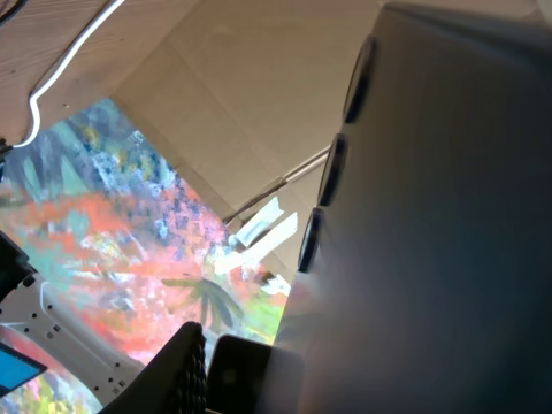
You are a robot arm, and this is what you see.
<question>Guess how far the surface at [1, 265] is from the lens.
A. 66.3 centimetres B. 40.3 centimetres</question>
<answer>B</answer>
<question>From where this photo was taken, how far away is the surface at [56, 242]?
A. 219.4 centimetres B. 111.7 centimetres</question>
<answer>B</answer>
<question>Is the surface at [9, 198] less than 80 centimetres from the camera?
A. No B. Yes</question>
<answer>A</answer>
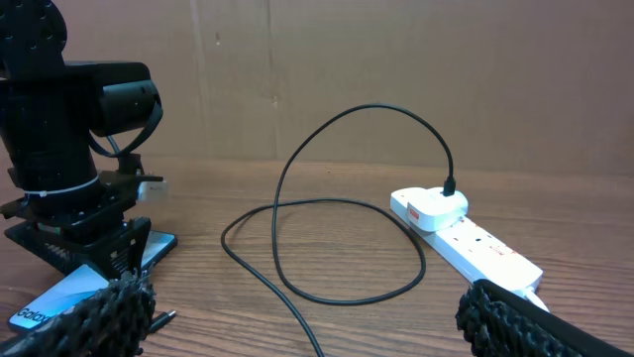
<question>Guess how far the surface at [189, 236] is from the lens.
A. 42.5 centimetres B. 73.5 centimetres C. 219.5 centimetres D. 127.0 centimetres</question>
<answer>A</answer>
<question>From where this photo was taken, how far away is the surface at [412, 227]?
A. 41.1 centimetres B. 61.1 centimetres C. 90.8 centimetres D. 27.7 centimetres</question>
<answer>A</answer>
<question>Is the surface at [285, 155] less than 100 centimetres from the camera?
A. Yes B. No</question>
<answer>A</answer>
